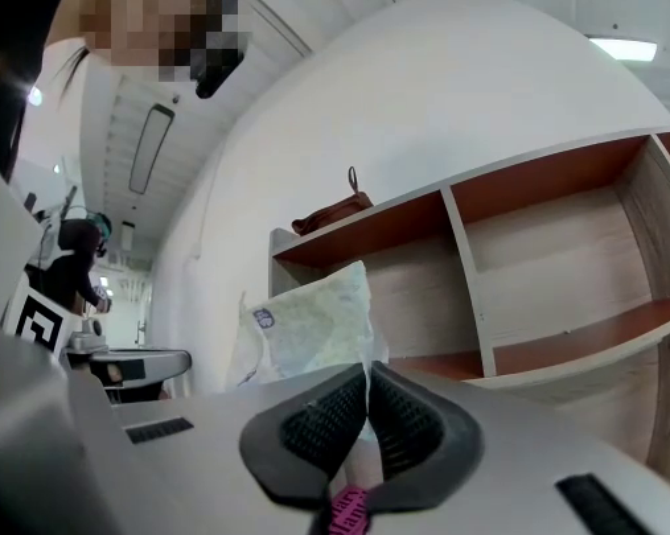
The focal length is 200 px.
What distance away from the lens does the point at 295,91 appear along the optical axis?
2.933ft

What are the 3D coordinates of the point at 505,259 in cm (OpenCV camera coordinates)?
(26.0, -1.2, 24.0)

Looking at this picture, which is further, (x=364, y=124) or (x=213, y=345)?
(x=213, y=345)

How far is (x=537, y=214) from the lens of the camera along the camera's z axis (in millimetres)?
213

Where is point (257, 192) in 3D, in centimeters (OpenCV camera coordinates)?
(-32.8, -30.8, 79.0)

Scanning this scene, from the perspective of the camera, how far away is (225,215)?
3.179 feet

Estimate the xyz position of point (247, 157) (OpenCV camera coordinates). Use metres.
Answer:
(-0.488, -0.589, 0.987)

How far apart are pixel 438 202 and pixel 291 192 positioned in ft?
1.677

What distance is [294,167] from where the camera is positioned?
2.152ft

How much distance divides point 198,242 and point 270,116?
2.884 feet

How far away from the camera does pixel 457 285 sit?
28.2 cm

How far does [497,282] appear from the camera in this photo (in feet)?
0.800

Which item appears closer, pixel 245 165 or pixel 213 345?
pixel 213 345

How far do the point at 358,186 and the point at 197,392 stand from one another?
1252 millimetres

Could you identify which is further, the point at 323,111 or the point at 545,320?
the point at 323,111

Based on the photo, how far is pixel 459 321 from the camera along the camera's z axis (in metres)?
0.272

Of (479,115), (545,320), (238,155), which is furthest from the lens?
(238,155)

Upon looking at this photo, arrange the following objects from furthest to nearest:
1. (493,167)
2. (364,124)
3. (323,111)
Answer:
(323,111) → (364,124) → (493,167)

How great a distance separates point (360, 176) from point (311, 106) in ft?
1.841

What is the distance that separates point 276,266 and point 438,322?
11.84 inches

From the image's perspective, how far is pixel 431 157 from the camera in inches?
13.70

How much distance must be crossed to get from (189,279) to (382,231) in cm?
135.9

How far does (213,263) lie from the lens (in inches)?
36.96
